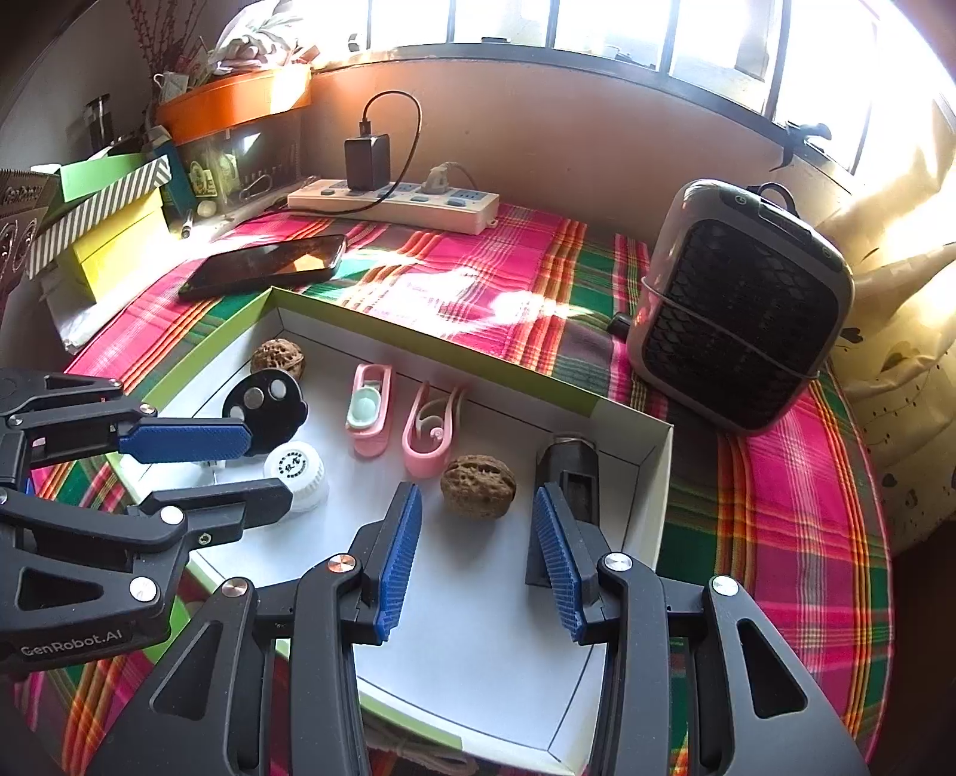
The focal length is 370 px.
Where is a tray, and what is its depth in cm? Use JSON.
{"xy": [479, 669], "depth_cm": 11.1}
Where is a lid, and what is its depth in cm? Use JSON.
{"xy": [297, 464], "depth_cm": 14.1}
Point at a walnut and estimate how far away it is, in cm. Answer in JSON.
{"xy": [479, 486], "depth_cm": 13.7}
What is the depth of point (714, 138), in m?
0.27
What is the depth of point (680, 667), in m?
0.11
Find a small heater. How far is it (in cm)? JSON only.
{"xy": [745, 295], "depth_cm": 14.0}
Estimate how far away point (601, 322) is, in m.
0.26
